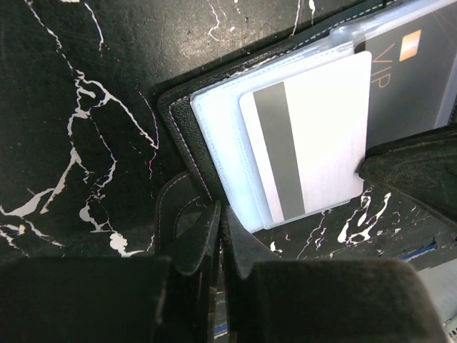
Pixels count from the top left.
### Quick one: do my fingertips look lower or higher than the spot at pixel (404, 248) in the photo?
higher

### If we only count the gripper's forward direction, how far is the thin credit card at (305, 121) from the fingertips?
1.6 cm

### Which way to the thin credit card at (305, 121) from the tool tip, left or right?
right

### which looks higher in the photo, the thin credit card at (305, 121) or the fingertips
the thin credit card at (305, 121)

